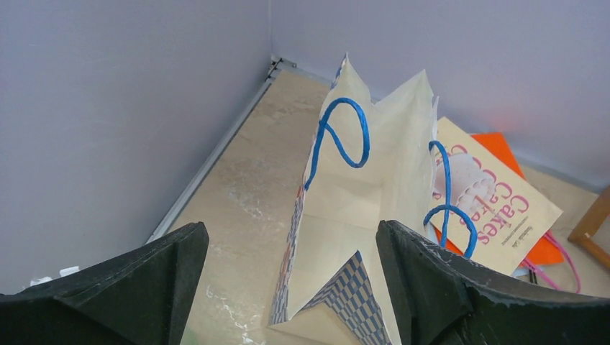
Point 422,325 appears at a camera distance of 99 mm.
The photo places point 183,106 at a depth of 483 mm.
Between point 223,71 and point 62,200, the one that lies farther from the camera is point 223,71.
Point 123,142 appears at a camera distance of 395 mm.
